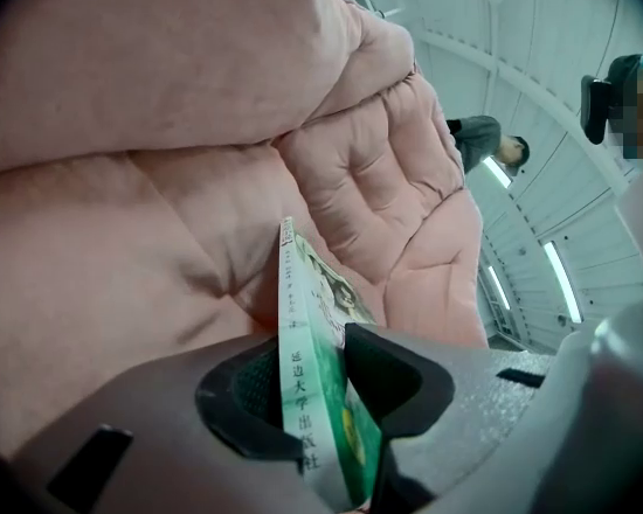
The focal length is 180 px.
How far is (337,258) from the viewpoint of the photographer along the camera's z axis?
34.4cm

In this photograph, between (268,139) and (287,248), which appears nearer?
(287,248)

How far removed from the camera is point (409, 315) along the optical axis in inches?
11.67

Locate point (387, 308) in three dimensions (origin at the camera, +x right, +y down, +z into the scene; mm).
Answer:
(132, 106, 340)

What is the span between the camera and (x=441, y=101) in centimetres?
236.4

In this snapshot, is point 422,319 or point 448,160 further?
point 448,160

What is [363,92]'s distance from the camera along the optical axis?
241mm

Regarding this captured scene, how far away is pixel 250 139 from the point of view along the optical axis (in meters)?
0.141

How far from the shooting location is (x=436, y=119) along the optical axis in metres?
0.322

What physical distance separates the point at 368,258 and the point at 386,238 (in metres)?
0.064

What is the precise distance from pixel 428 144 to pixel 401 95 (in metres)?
0.135

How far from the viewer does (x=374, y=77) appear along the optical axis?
224mm

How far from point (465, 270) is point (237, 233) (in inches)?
17.77

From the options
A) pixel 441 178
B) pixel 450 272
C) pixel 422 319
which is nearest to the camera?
pixel 422 319

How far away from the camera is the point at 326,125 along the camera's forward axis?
10.02 inches

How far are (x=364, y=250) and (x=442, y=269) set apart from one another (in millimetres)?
182

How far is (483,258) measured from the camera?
12.663ft

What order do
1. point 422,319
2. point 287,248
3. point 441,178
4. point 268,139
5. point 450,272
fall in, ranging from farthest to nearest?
point 441,178, point 450,272, point 422,319, point 268,139, point 287,248

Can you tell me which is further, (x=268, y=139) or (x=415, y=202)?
(x=415, y=202)

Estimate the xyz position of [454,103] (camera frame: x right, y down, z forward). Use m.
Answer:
(2.476, -2.782, 2.087)

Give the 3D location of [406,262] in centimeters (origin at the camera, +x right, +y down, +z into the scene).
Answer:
(19.8, 1.5, 39.2)

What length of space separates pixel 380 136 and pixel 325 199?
199 millimetres

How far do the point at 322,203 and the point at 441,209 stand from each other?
36.6 centimetres
